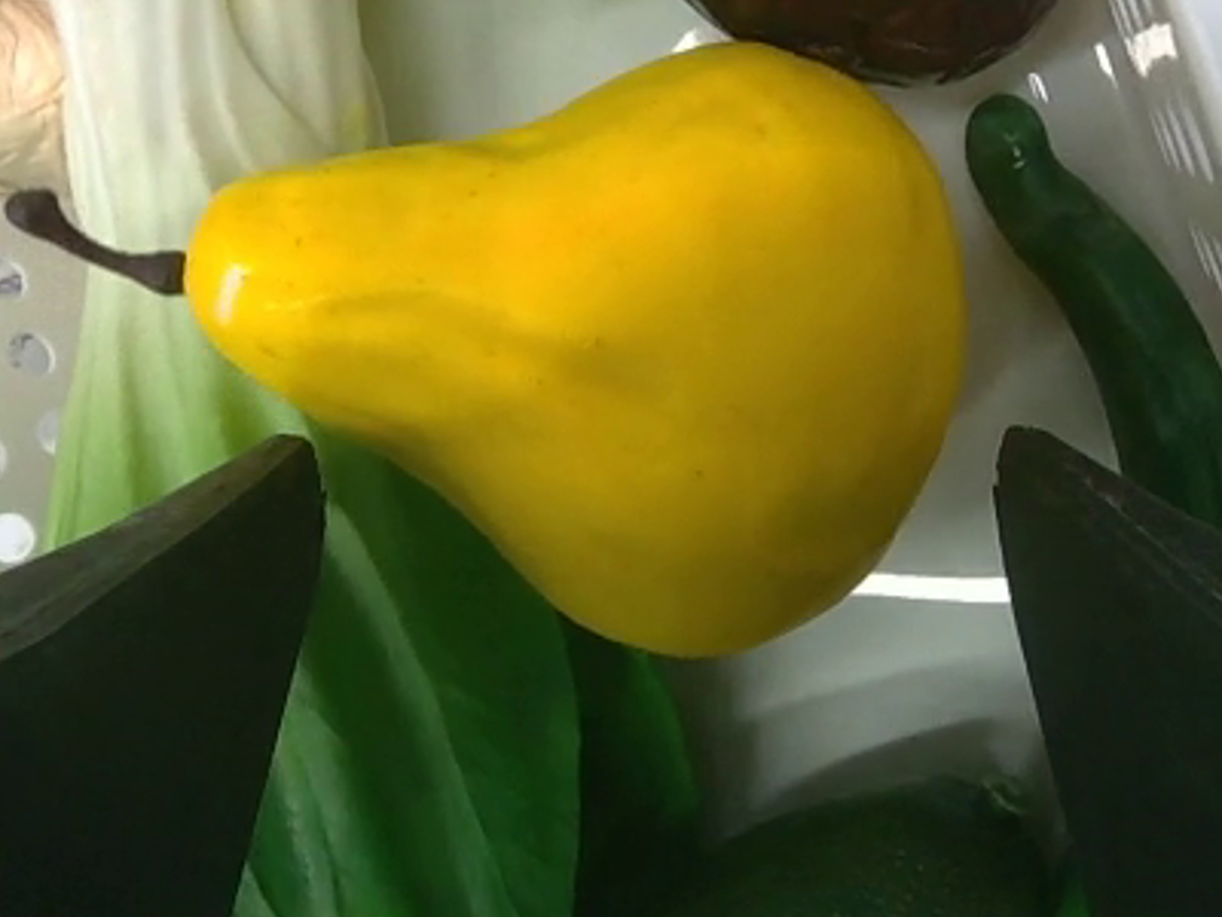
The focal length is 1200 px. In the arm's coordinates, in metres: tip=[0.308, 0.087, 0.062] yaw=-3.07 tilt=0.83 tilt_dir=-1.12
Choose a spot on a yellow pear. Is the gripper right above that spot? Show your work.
Yellow pear: at (636, 331)
Spot straight below the gripper: (655, 464)
Error right in the picture ≈ 0.007 m
Error up in the picture ≈ 0.020 m
Picture right, in the arm's axes = (cos(yaw), sin(yaw)) = (cos(-3.07), sin(-3.07)) = (-0.997, -0.072)
Picture up, in the arm's axes = (-sin(yaw), cos(yaw)) = (0.072, -0.997)
Move = error right × picture right + error up × picture up = 0.007 × (-0.997, -0.072) + 0.020 × (0.072, -0.997) = (-0.006, -0.020) m
Goal = tip + move = (0.308, 0.087) + (-0.006, -0.020) = (0.302, 0.067) m
Distance to move = √((-0.006)² + (-0.020)²) = 0.021 m
Lined up (within 0.02 m)? 0.021 ≥ 0.02, so no
